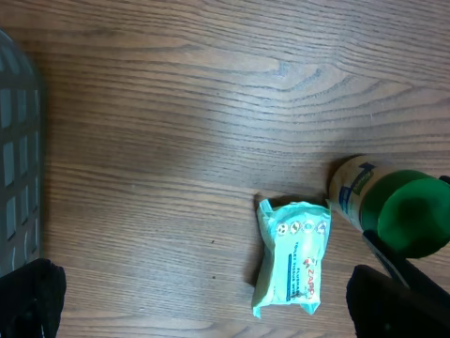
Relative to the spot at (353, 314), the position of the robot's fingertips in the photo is higher.
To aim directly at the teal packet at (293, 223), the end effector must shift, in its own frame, down.
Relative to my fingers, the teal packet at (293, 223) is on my right.
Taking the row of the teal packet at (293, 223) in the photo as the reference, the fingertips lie below it.
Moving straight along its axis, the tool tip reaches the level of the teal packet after 0.16 m.
